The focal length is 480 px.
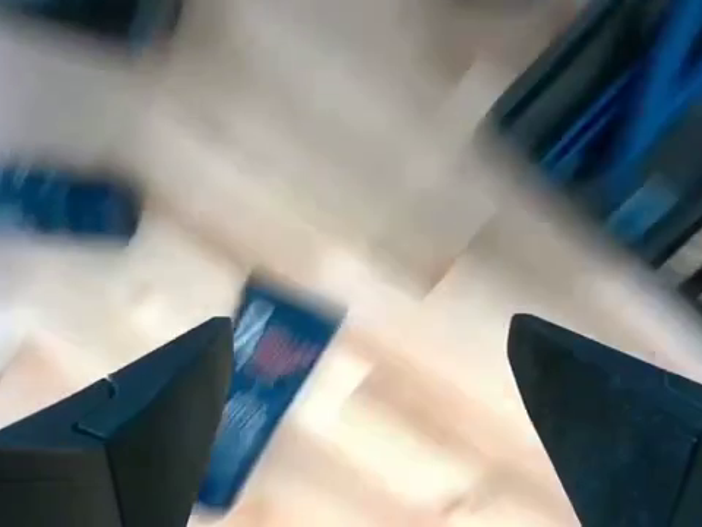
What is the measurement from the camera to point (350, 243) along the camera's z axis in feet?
0.691

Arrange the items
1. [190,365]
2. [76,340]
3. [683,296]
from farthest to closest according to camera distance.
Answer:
[76,340]
[683,296]
[190,365]

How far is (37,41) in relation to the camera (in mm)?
198

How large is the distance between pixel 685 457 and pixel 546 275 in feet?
0.511

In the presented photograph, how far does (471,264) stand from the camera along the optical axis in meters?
0.210

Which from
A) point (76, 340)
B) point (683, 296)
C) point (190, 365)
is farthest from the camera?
point (76, 340)

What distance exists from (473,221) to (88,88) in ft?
0.576

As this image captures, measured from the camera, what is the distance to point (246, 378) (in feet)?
0.687

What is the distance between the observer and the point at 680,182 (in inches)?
7.73

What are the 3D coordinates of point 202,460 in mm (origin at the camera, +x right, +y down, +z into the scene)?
(-28, 36, 87)

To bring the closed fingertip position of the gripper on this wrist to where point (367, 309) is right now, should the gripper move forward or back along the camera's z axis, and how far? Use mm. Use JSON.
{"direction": "forward", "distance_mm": 106}

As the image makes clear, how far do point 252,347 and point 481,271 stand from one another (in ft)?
0.350

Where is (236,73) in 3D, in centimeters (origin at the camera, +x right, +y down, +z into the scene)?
(-4.8, -8.0, 19.9)

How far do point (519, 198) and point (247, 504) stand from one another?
0.196 metres

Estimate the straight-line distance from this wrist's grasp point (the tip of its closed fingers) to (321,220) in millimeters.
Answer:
108

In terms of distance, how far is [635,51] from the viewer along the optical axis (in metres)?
0.185

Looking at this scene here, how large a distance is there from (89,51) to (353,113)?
0.378ft

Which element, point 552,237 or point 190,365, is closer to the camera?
point 190,365

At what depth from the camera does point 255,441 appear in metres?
0.214

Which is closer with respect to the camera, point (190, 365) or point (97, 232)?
point (190, 365)

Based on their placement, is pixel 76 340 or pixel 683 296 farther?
pixel 76 340

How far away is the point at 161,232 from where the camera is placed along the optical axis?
8.36 inches

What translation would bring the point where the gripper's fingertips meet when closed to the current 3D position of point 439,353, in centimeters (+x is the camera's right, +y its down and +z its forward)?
(3.3, 2.2, 10.9)

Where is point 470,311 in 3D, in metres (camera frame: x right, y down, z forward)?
(0.053, 0.021, 0.214)

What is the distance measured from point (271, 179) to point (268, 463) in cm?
13.7

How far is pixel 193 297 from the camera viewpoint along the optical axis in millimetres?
217

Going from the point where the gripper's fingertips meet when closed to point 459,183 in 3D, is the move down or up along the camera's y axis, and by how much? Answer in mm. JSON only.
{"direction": "up", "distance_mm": 53}
